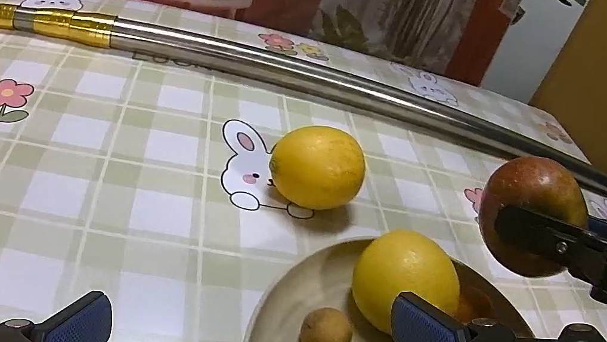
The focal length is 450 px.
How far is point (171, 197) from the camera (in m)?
0.28
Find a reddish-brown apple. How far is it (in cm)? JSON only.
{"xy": [541, 185], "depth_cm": 18.6}
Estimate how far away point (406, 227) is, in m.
0.32
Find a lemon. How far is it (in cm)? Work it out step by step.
Location: (318, 161)
Edges: (269, 168), (364, 168)
Apparent size = 364 - 269 = 95 px
Actual size ≈ 6.1 cm
Distance = focal length × actual size / apparent size = 450 × 6.1 / 95 = 28.9 cm
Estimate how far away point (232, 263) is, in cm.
25.3
